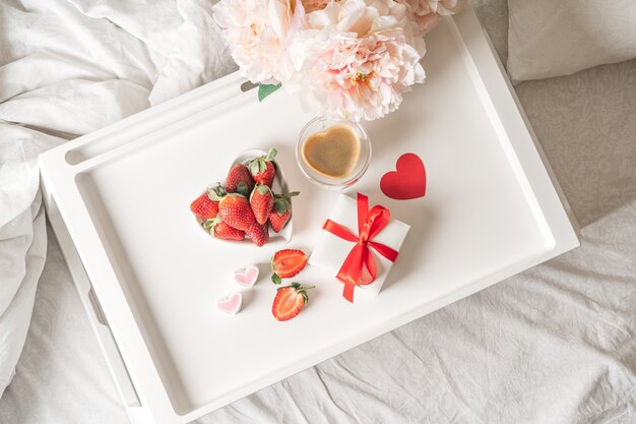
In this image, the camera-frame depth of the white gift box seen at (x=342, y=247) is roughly 111.1 cm.
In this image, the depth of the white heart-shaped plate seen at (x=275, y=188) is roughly 113.9 cm.
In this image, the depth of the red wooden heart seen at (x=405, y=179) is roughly 114.3 cm.
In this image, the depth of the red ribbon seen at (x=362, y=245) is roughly 110.0 cm.
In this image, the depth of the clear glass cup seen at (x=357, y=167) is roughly 112.3 cm.
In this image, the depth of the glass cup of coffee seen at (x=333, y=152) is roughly 112.4 cm.
